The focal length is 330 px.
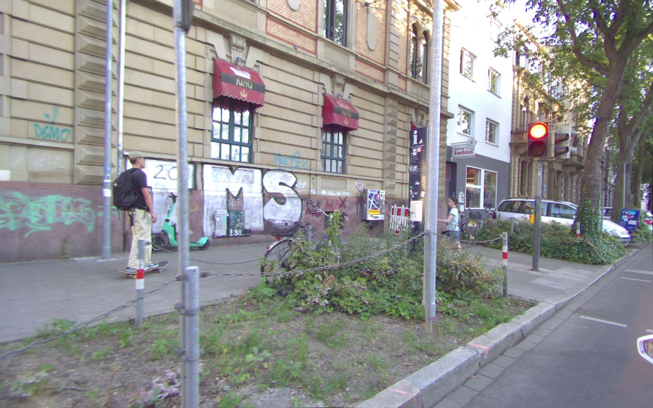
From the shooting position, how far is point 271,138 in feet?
30.1

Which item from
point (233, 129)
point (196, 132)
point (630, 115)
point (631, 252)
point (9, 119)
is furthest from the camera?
point (630, 115)

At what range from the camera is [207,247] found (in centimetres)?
751

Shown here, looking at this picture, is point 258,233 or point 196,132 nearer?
point 196,132

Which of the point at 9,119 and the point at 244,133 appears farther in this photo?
the point at 244,133

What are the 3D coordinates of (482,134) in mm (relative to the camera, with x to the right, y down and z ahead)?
(8586, -3842, 18692)

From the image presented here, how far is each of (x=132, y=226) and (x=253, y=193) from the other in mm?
3898

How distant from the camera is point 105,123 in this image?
615cm

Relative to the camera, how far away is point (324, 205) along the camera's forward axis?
10471mm

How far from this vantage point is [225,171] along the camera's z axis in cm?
824

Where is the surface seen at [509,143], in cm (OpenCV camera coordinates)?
(1145, -384, 2123)

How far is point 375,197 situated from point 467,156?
8.35 metres

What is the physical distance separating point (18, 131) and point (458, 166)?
16256mm

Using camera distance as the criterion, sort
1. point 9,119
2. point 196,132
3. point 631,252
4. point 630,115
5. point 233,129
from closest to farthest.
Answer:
1. point 9,119
2. point 196,132
3. point 233,129
4. point 631,252
5. point 630,115

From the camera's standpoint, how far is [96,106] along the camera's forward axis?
6.33 metres

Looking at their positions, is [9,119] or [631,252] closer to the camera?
[9,119]

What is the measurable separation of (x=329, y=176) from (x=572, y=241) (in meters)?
7.01

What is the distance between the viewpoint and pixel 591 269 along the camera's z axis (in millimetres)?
8083

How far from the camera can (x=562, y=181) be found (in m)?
30.7

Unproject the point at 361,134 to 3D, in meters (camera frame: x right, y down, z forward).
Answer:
(1.11, -2.41, 11.67)

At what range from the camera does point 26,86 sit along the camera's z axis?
572cm

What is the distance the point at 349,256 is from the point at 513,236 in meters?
6.95

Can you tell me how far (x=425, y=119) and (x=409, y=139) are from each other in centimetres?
306
